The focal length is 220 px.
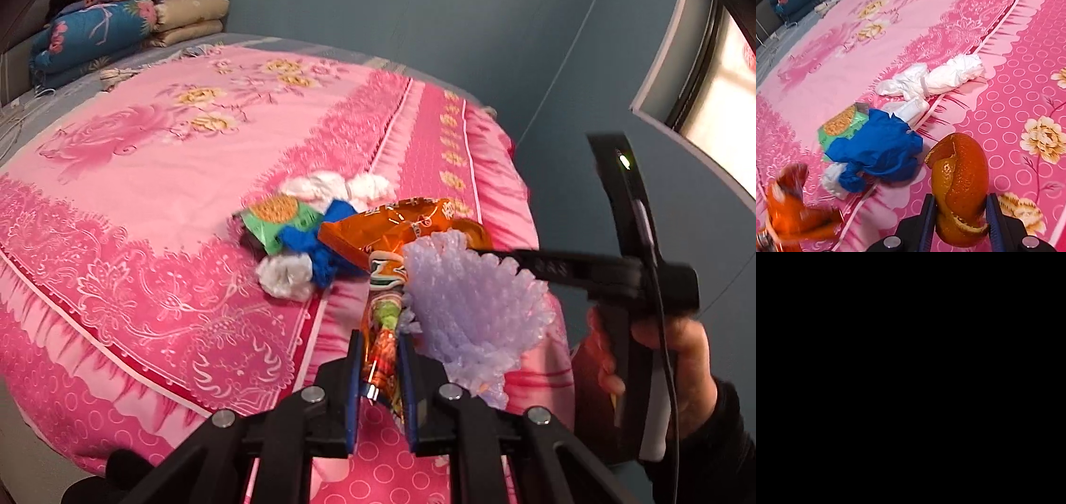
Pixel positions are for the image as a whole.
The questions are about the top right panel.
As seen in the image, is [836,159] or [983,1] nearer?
[836,159]

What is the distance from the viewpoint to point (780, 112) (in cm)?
48.0

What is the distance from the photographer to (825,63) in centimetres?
51.5

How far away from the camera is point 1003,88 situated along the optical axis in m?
0.239

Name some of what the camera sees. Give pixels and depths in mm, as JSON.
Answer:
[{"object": "green packet", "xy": [840, 125], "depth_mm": 256}, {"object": "orange peel", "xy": [960, 183], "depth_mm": 110}, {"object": "blue bag", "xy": [880, 147], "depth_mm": 208}]

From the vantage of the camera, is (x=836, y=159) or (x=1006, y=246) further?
(x=836, y=159)

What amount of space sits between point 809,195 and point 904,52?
0.899 ft

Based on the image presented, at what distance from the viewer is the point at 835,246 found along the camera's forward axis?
211 millimetres

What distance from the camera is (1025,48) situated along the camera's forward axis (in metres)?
0.260

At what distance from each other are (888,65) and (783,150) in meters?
0.252

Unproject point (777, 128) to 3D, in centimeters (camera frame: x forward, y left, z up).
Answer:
(44.0, 30.9, 0.1)

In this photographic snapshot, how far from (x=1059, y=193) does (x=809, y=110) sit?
42.7cm

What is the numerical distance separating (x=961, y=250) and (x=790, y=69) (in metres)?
0.728

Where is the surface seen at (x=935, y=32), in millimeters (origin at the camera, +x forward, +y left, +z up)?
(370, -36, 167)

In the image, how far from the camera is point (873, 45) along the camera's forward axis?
45.0 cm

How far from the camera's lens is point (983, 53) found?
288 mm

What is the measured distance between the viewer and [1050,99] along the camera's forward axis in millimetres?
202
